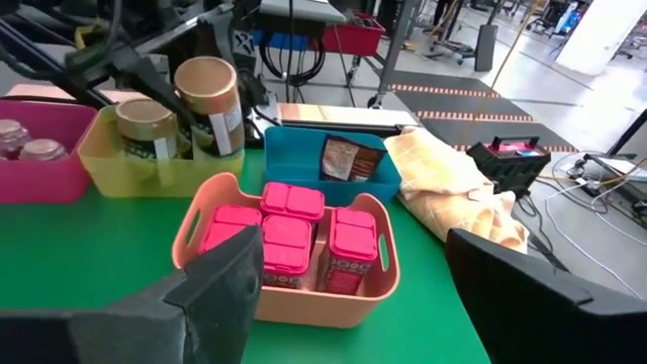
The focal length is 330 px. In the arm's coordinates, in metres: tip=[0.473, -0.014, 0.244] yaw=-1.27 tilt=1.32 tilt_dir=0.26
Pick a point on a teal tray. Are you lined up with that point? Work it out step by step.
Teal tray: pixel (304, 152)
Where the gripper would land if it went straight down: below the image
Error right in the image ≈ -0.017 m
Error up in the image ≈ 0.376 m
Image right, in the arm's axes = (cos(yaw), sin(yaw)) = (cos(-1.27), sin(-1.27)) = (0.296, -0.955)
Image up, in the arm's axes = (-sin(yaw), cos(yaw)) = (0.955, 0.296)
Move = error right × image right + error up × image up = -0.017 × (0.296, -0.955) + 0.376 × (0.955, 0.296) = (0.354, 0.128) m
New position = tip + move = (0.473, -0.014) + (0.354, 0.128) = (0.827, 0.114) m
Length of the move = √(0.354² + 0.128²) = 0.376 m
Lined up (within 0.02 m)? 0.376 ≥ 0.02, so no
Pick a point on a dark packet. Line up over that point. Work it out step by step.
Dark packet: pixel (346, 159)
Where the gripper would land if it went straight down: below the image
Error right in the image ≈ 0.038 m
Error up in the image ≈ 0.300 m
Image right, in the arm's axes = (cos(yaw), sin(yaw)) = (cos(-1.27), sin(-1.27)) = (0.296, -0.955)
Image up, in the arm's axes = (-sin(yaw), cos(yaw)) = (0.955, 0.296)
Move = error right × image right + error up × image up = 0.038 × (0.296, -0.955) + 0.300 × (0.955, 0.296) = (0.298, 0.053) m
New position = tip + move = (0.473, -0.014) + (0.298, 0.053) = (0.771, 0.039) m
Length of the move = √(0.298² + 0.053²) = 0.303 m
Lined up to begin with (within 0.02 m)? 0.303 ≥ 0.02, so no
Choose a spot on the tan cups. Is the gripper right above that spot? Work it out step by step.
Tan cups: pixel (207, 101)
Where the gripper would land if it went straight down: below the image
Error right in the image ≈ -0.120 m
Error up in the image ≈ 0.226 m
Image right, in the arm's axes = (cos(yaw), sin(yaw)) = (cos(-1.27), sin(-1.27)) = (0.296, -0.955)
Image up, in the arm's axes = (-sin(yaw), cos(yaw)) = (0.955, 0.296)
Move = error right × image right + error up × image up = -0.120 × (0.296, -0.955) + 0.226 × (0.955, 0.296) = (0.180, 0.181) m
New position = tip + move = (0.473, -0.014) + (0.180, 0.181) = (0.653, 0.167) m
Length of the move = √(0.180² + 0.181²) = 0.255 m
Lined up (within 0.02 m)? 0.255 ≥ 0.02, so no
